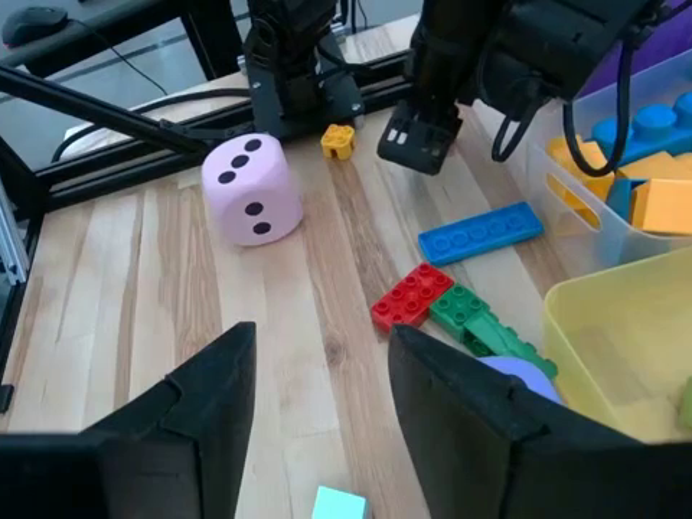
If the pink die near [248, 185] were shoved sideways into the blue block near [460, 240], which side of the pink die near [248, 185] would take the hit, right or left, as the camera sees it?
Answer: Right.
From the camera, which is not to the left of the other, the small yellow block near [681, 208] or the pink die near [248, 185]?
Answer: The small yellow block.
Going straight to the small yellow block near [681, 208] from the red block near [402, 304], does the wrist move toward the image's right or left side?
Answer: Right.
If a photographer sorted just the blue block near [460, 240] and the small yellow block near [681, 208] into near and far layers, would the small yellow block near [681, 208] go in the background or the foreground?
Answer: The foreground.
